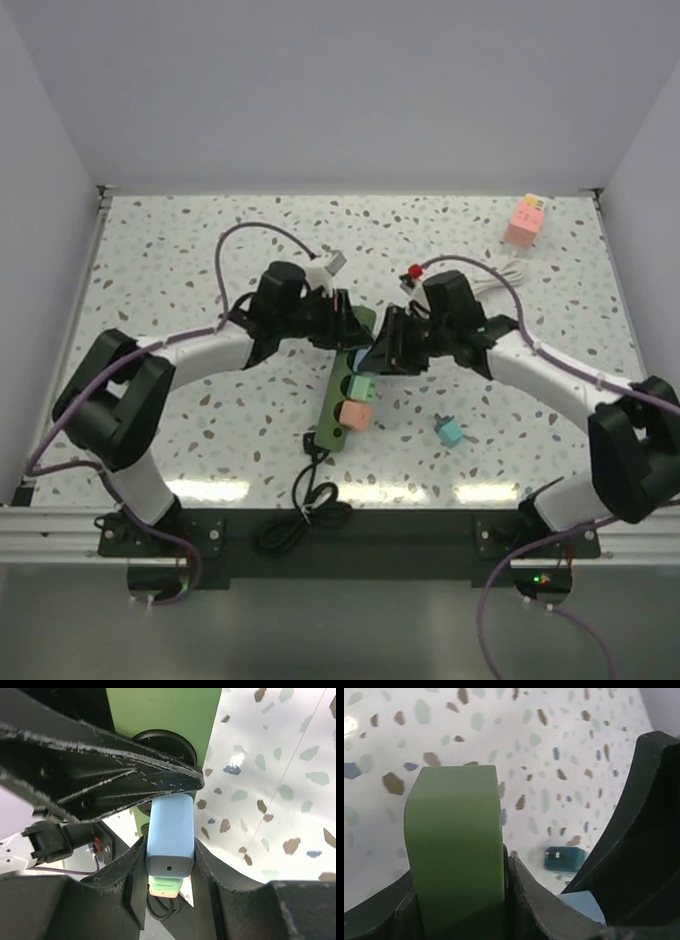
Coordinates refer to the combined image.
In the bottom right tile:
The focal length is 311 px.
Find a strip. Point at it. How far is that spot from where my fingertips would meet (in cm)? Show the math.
Where the fingertips would meet: at (470, 861), depth: about 14.8 cm
Strip: at (456, 847), depth: about 9.1 cm
Ahead = object depth - fingertip depth = 9.1 - 14.8 = -5.7 cm
Right of the fingertips: about -0.1 cm
Down from the fingertips: about -1.4 cm
Distance = sqrt(ahead^2 + right^2 + down^2) = sqrt((-5.7)^2 + (-0.1)^2 + (-1.4)^2) = 5.9 cm
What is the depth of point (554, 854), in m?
0.330
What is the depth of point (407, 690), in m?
0.244
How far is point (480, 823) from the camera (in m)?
0.089
